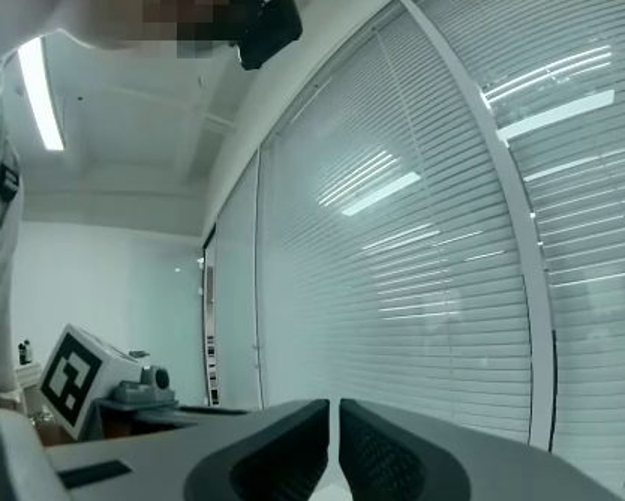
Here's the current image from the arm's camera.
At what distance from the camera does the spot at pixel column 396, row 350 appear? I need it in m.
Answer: 0.488 m
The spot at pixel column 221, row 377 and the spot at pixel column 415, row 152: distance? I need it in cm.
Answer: 210.2 cm
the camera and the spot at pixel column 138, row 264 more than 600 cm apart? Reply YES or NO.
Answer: NO
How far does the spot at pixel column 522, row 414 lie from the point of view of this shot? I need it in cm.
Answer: 22.9 cm
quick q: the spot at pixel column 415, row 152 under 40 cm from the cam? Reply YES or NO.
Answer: NO
